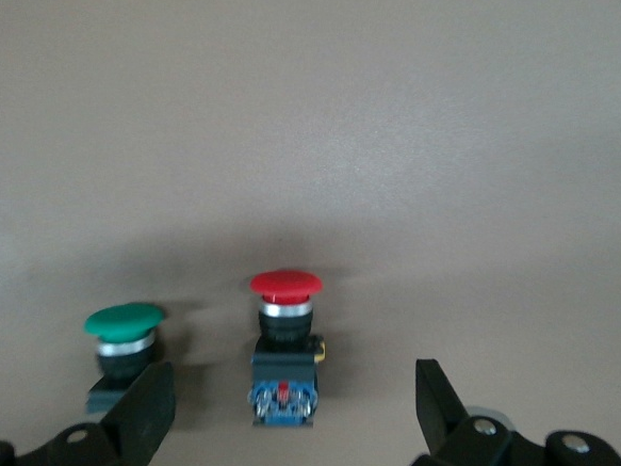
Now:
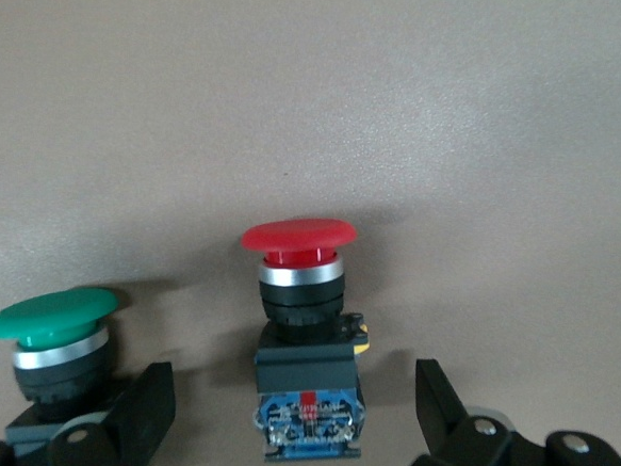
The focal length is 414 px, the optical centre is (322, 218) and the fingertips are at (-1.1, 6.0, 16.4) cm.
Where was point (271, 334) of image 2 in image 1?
[262, 344]
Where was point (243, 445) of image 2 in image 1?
[239, 414]
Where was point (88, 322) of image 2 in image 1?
[144, 329]
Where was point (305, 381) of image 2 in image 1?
[282, 375]
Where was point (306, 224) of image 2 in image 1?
[290, 277]
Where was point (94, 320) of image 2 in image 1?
[148, 328]
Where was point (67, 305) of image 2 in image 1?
[132, 317]
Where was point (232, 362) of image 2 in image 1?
[235, 360]
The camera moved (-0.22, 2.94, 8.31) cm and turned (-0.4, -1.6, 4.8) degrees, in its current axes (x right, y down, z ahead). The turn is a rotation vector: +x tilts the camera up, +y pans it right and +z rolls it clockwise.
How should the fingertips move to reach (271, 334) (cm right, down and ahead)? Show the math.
Match in image 1: (262, 344)
Lens distortion: small, but the point shifts too little to triangulate reliably
Depth ≈ 15.0 cm
Right of the camera = (x − centre x) × depth ÷ focal length = (271 − 322) × 15.0 ÷ 414 = -1.8 cm
Down from the camera = (y − centre y) × depth ÷ focal length = (334 − 218) × 15.0 ÷ 414 = 4.2 cm
Offset = (right, down, depth) − fingertips = (-1.8, 4.2, 15.0) − (-1.1, 6.0, 16.4) = (-0.7, -1.8, -1.4) cm
Would the fingertips close on that exact spot? no
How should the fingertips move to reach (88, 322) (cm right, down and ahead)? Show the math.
Match in image 1: (144, 329)
Lens distortion: small
Without the rotation = (144, 329) rotated by (0.4, 1.6, -4.8) degrees = (167, 339)
Disparity in x = 167 − 88 = 79 px
Pixels from centre = 167 − 322 = -155 px
Depth = (focal length × move right − pixels from centre × move ahead) ÷ disparity = (414 × (-0.22) − (-155) × 8.31) ÷ 79 = (-91.08 − (-1288.05)) ÷ 79 = 1196.97 ÷ 79 = 15.2 cm
Right of the camera = (x − centre x) × depth ÷ focal length = (88 − 322) × 15.2 ÷ 414 = -8.6 cm
Down from the camera = (y − centre y) × depth ÷ focal length = (322 − 218) × 15.2 ÷ 414 = 3.8 cm
Offset = (right, down, depth) − fingertips = (-8.6, 3.8, 15.2) − (-1.1, 6.0, 16.4) = (-7.5, -2.2, -1.2) cm
Would the fingertips close on that exact spot? no
